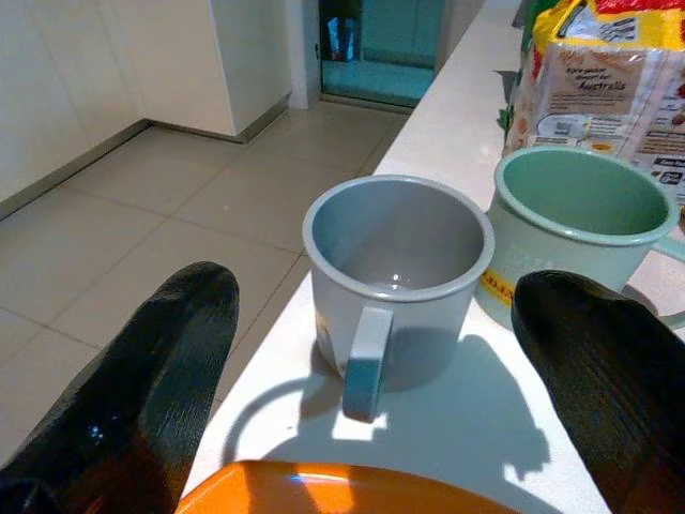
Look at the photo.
Tell me the distance from the camera to the grey mug @ 396,273. In cm, please.
25.2
Tell me the distance from the camera to the spot at pixel 166,412. In cm, please.
6.6
Tell me the distance from the camera to the spot at pixel 581,150. In cm, please.
23.7
